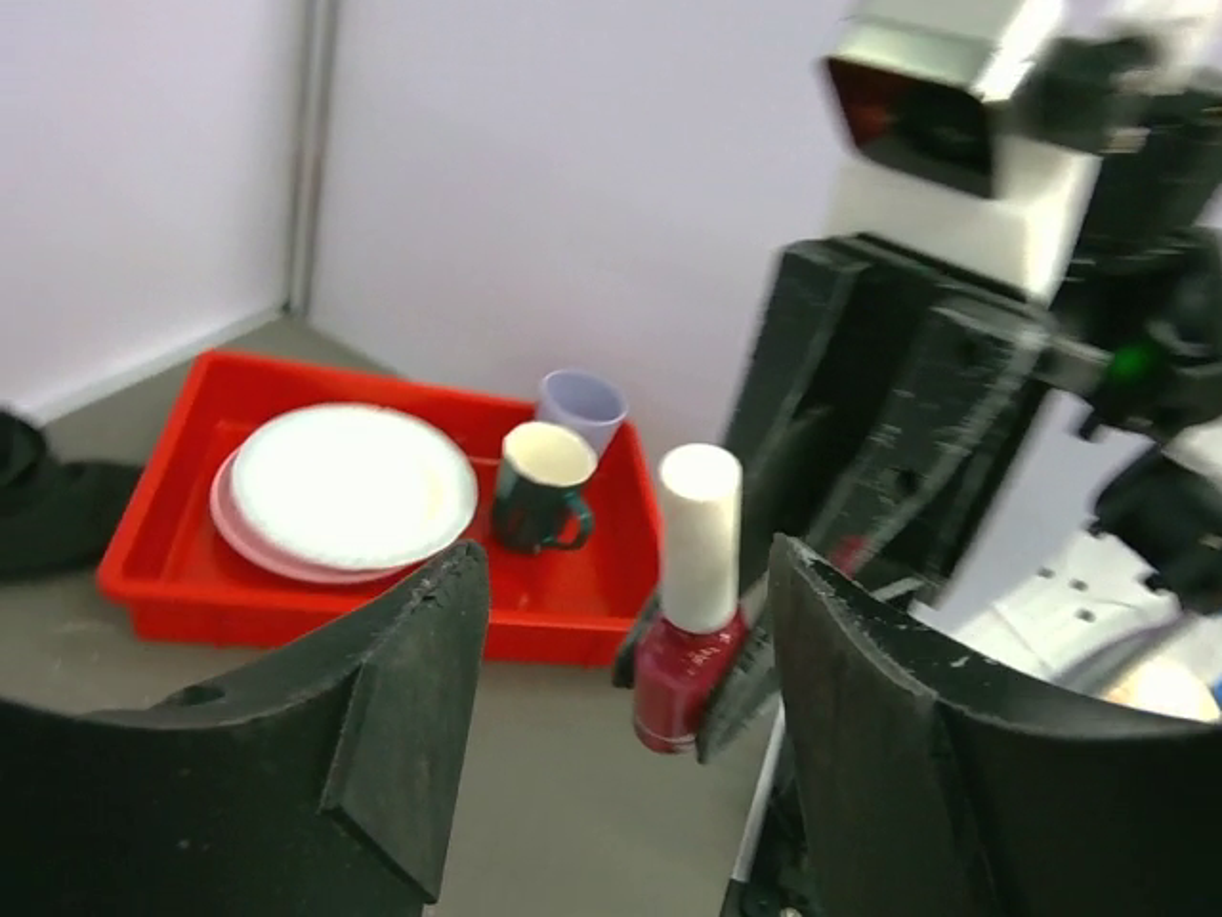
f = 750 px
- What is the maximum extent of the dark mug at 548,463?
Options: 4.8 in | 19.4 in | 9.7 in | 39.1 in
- 4.8 in
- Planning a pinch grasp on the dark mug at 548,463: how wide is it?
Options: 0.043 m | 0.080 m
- 0.080 m
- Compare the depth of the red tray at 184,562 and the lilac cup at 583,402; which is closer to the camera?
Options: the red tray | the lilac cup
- the red tray
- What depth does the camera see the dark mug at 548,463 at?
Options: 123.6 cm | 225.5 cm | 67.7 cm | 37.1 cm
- 67.7 cm
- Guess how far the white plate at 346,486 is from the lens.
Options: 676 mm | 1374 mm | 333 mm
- 676 mm
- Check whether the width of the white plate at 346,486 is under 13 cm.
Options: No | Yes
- No
